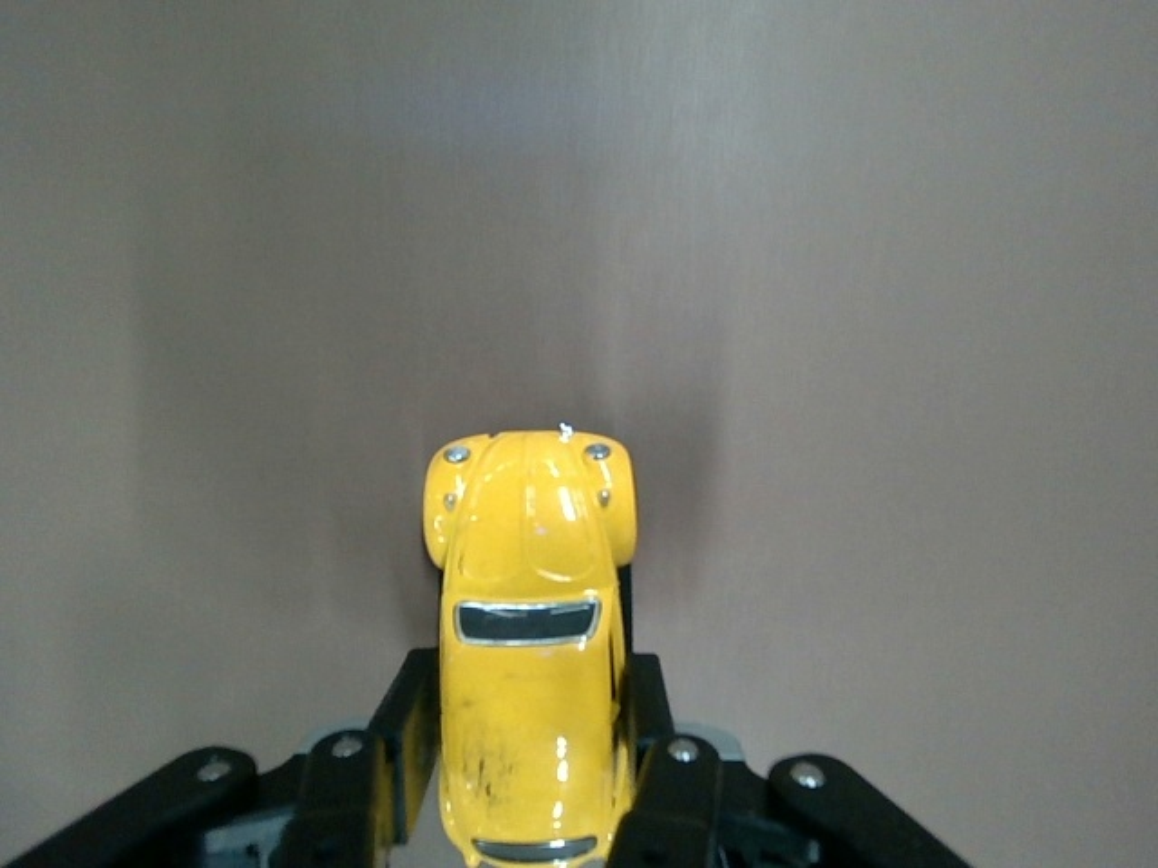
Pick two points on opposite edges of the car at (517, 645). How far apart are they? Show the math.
Physical size ≈ 3.8 cm
Opposite edges: (440, 645), (626, 645)
Size in the image = 626 - 440 = 186 px
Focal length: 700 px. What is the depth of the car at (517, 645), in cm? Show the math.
Depth = focal length · physical size / size in the image = 700 · 3.8 / 186 = 14.3 cm
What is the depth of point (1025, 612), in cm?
17.9
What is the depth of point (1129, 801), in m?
0.18
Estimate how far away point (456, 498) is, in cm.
14.9
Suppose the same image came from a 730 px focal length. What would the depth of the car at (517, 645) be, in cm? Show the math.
Depth = focal length · physical size / size in the image = 730 · 3.8 / 186 = 14.9 cm
